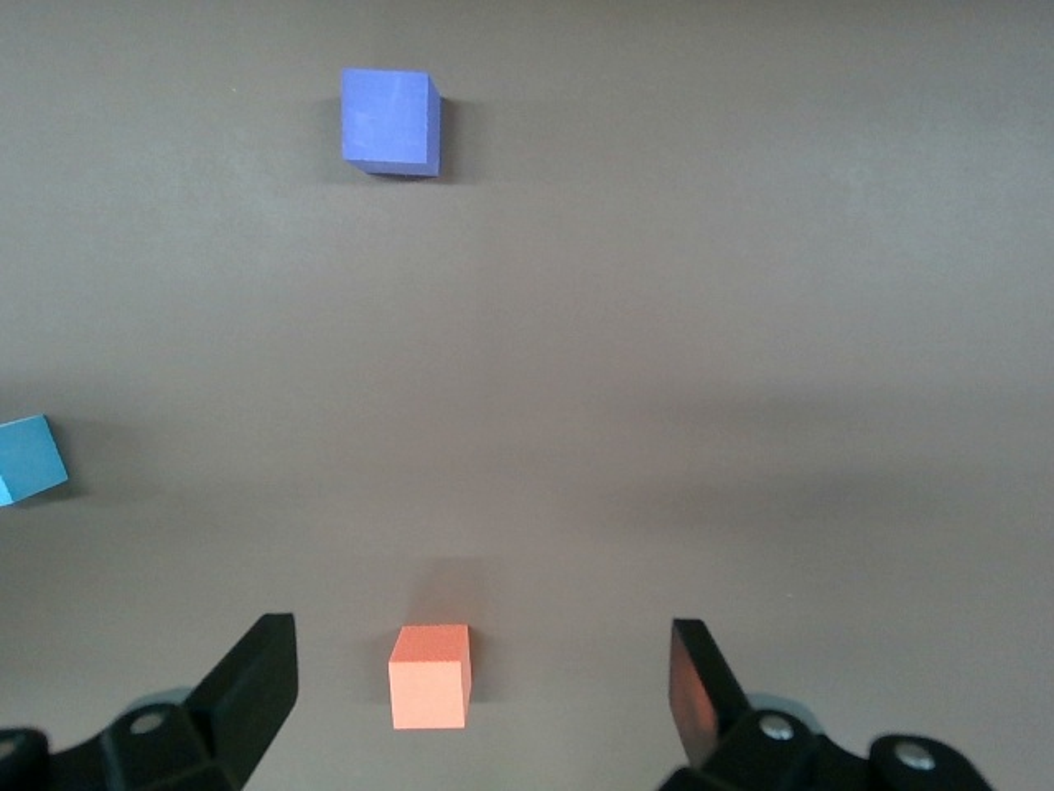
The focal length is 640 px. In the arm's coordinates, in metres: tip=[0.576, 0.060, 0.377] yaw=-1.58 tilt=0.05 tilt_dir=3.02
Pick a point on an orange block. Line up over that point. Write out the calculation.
Orange block: at (430, 668)
Where the gripper would land: (516, 392)
Offset right in the picture ≈ -0.075 m
Offset up in the picture ≈ -0.223 m
Picture right, in the arm's axes = (cos(yaw), sin(yaw)) = (cos(-1.58), sin(-1.58)) = (-0.009, -1.000)
Picture up, in the arm's axes = (-sin(yaw), cos(yaw)) = (1.000, -0.009)
Move = offset right × picture right + offset up × picture up = -0.075 × (-0.009, -1.000) + (-0.223) × (1.000, -0.009) = (-0.222, 0.077) m
Goal = tip + move = (0.576, 0.060) + (-0.222, 0.077) = (0.354, 0.137) m
Length of the move = √((-0.222)² + 0.077²) = 0.235 m
Lined up before the move (within 0.02 m)? 0.235 ≥ 0.02, so no
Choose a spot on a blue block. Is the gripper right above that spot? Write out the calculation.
Blue block: at (389, 107)
Where the gripper would land: (516, 392)
Offset right in the picture ≈ -0.082 m
Offset up in the picture ≈ 0.211 m
Picture right, in the arm's axes = (cos(yaw), sin(yaw)) = (cos(-1.58), sin(-1.58)) = (-0.009, -1.000)
Picture up, in the arm's axes = (-sin(yaw), cos(yaw)) = (1.000, -0.009)
Move = offset right × picture right + offset up × picture up = -0.082 × (-0.009, -1.000) + 0.211 × (1.000, -0.009) = (0.212, 0.080) m
Goal = tip + move = (0.576, 0.060) + (0.212, 0.080) = (0.788, 0.140) m
Length of the move = √(0.212² + 0.080²) = 0.227 m
Lined up (within 0.02 m)? 0.227 ≥ 0.02, so no
